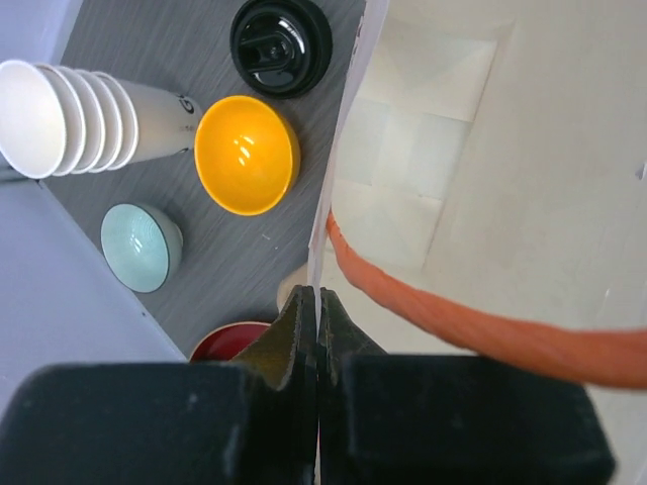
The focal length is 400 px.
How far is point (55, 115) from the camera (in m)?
0.29
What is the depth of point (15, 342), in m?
0.51
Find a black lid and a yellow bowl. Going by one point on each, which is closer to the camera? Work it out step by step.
Black lid: at (281, 37), depth ≈ 34.2 cm
Yellow bowl: at (248, 154), depth ≈ 40.8 cm
Compare the depths: 34.2 < 40.8
Answer: black lid
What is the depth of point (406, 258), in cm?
37.2
